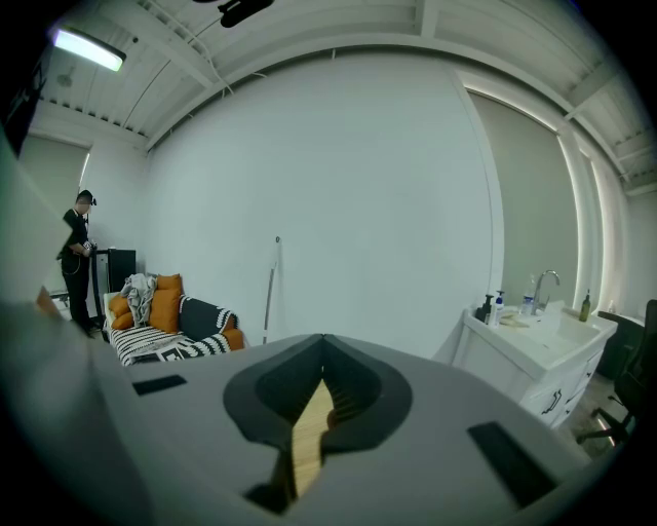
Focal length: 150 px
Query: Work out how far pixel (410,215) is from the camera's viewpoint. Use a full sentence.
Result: The camera sees pixel (410,215) at a depth of 655 mm.
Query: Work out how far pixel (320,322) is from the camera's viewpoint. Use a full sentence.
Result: The camera sees pixel (320,322) at a depth of 774 mm.
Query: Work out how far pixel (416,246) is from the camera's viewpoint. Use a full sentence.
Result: The camera sees pixel (416,246) at a depth of 655 mm.
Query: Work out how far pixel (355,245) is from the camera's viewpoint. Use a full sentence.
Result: The camera sees pixel (355,245) at a depth of 718 mm.
